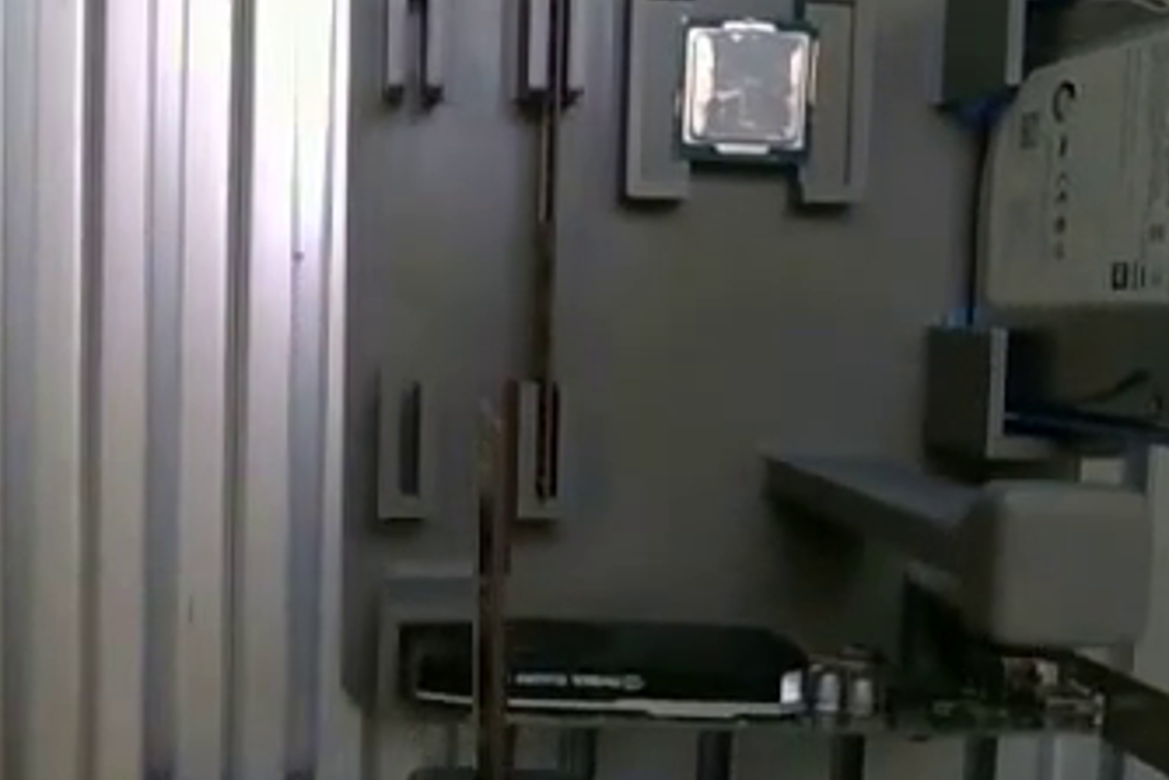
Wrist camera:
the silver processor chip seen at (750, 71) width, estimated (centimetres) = 3.4
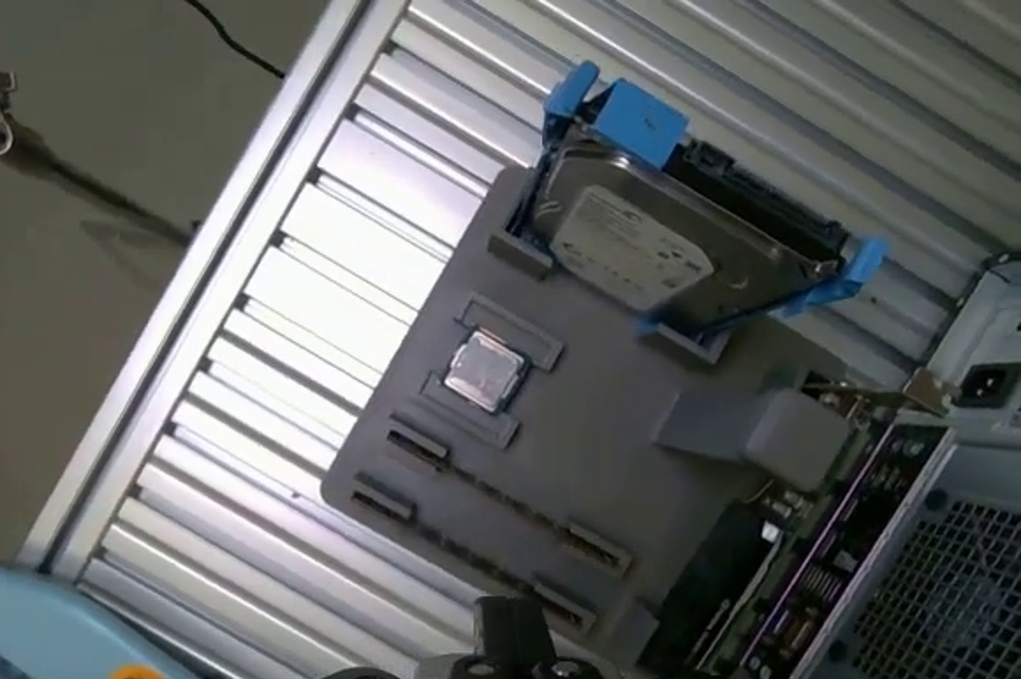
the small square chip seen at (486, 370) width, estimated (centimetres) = 3.5
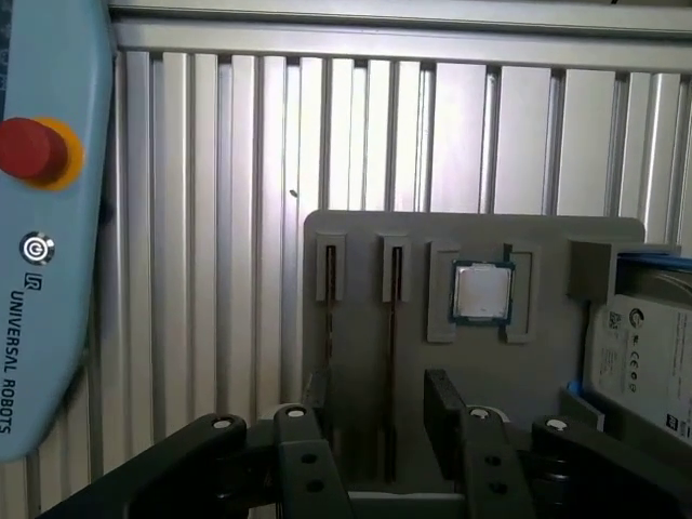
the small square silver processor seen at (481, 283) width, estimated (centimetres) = 3.3
